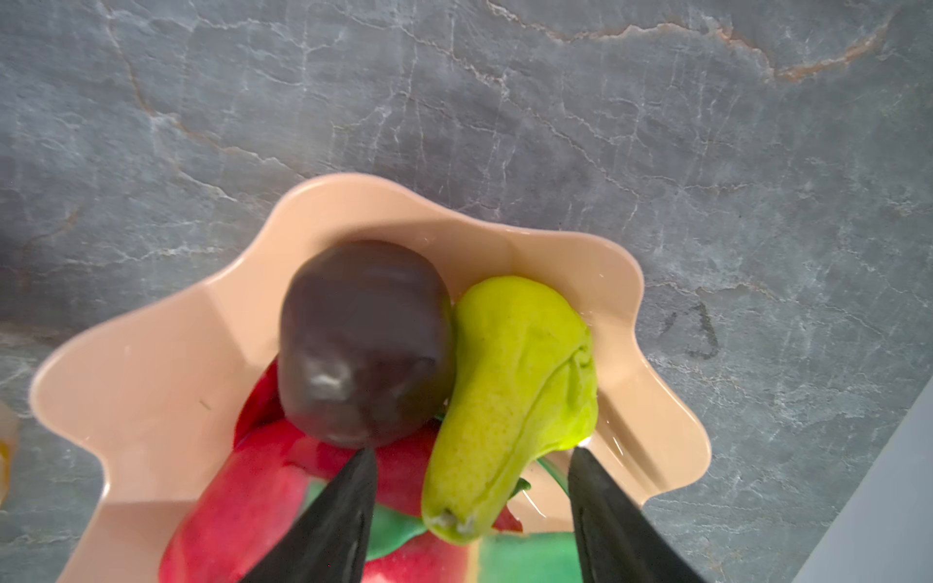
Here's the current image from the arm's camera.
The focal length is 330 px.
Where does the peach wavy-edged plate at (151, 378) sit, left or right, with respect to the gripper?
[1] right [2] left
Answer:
2
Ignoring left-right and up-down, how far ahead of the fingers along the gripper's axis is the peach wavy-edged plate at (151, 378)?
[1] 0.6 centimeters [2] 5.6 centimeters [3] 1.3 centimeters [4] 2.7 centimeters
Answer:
4
